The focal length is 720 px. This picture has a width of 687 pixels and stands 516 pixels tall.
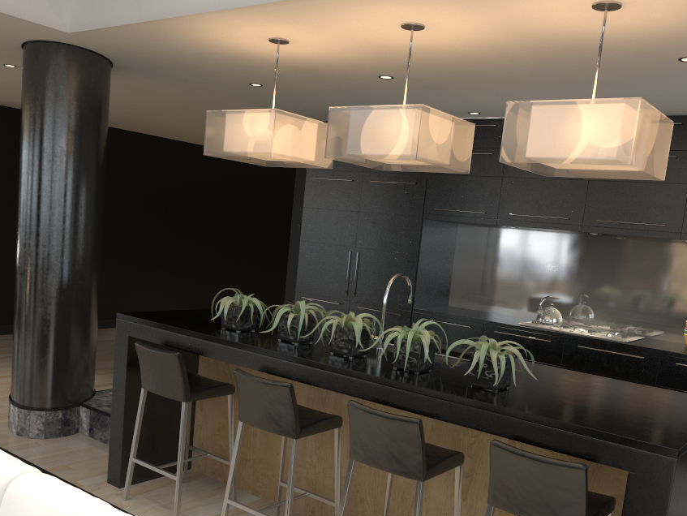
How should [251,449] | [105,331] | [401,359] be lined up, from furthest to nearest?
[105,331] → [251,449] → [401,359]

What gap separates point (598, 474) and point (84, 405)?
3.66 meters

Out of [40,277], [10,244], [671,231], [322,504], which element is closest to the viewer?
[322,504]

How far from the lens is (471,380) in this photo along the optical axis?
10.3 ft

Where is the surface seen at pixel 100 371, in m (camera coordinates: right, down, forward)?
(-2.51, 1.17, 7.25)

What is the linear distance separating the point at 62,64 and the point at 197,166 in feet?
20.0

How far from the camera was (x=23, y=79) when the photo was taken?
197 inches

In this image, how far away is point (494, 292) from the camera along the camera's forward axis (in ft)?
22.6

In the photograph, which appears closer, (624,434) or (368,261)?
(624,434)

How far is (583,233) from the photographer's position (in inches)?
243

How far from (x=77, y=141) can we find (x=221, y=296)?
267 inches

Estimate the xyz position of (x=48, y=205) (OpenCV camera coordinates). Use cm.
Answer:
(-203, -36, 490)

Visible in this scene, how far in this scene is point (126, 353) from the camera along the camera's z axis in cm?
418

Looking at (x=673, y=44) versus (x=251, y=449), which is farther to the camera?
(x=251, y=449)

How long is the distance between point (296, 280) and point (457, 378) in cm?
434

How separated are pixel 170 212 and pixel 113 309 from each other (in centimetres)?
169

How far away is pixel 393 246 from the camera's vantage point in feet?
22.2

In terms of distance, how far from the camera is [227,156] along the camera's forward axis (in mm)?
4399

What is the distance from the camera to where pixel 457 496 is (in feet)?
10.6

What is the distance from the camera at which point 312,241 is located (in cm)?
734

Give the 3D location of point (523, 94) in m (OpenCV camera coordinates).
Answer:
(1.25, -1.13, 5.17)

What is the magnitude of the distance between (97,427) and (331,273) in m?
2.90

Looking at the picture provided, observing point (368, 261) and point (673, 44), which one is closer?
point (673, 44)
